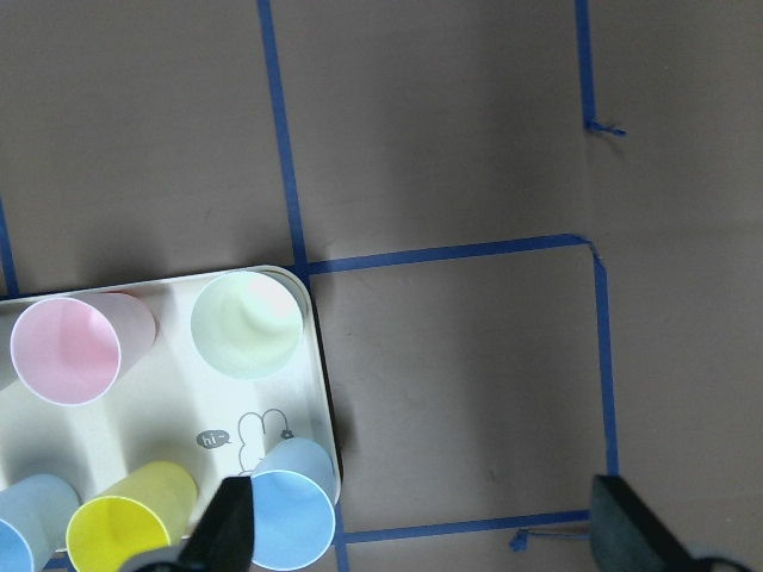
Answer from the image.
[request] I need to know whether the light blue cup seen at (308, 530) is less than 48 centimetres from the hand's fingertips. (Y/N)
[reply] Y
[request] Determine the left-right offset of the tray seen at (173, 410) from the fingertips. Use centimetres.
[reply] Just about 19.0 centimetres to the left.
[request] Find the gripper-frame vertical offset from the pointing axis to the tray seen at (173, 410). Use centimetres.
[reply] Shift 7.7 centimetres down.
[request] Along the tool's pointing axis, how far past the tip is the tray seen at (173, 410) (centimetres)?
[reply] Around 29.6 centimetres to go.
